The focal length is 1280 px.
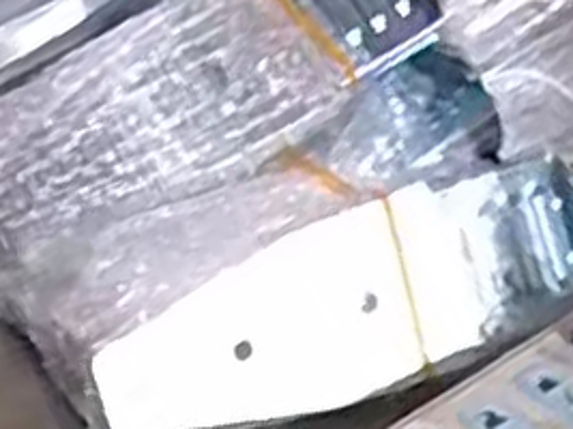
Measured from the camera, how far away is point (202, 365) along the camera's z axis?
0.42 metres

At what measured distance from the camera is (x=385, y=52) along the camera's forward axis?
48.0 centimetres

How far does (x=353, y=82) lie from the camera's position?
18.78 inches

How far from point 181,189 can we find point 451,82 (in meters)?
0.12

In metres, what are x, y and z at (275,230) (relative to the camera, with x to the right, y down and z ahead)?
(-0.004, 0.006, 0.436)

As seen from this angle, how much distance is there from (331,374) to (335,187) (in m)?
0.07

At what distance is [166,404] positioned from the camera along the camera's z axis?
0.42 m

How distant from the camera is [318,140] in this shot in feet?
1.55

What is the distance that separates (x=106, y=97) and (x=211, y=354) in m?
0.11

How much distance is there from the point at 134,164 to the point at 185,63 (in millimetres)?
43

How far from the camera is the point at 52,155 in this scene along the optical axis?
46.0 cm

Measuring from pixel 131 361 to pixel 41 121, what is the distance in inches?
4.20

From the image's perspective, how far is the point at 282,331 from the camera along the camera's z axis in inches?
16.91

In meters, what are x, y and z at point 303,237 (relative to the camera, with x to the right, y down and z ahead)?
(0.005, 0.008, 0.430)

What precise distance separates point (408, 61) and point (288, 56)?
0.05 meters

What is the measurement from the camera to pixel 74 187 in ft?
1.50

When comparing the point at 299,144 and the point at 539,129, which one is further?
the point at 539,129

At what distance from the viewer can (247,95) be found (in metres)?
0.47

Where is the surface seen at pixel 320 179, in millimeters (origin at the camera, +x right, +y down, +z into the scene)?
(12, -13, 467)
